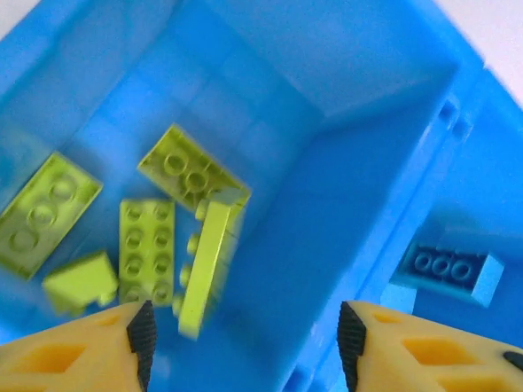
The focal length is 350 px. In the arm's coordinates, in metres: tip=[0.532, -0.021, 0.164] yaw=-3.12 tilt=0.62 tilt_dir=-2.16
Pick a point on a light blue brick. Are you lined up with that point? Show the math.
Light blue brick: pixel (447, 270)
Spot straight below the gripper: (166, 258)
Gap right in the image: about 0.194 m
Gap up in the image: about -0.017 m
Image right, in the arm's axes = (cos(yaw), sin(yaw)) = (cos(-3.12), sin(-3.12)) = (-1.000, -0.022)
Image up, in the arm's axes = (-sin(yaw), cos(yaw)) = (0.022, -1.000)
Move = gap right * image right + gap up * image up = 0.194 * (-1.000, -0.022) + (-0.017) * (0.022, -1.000) = (-0.194, 0.013) m
New position = tip + move = (0.532, -0.021) + (-0.194, 0.013) = (0.338, -0.008) m
Distance to move = sqrt((-0.194)^2 + 0.013^2) = 0.194 m
Lined up (within 0.02 m)? 0.194 >= 0.02, so no
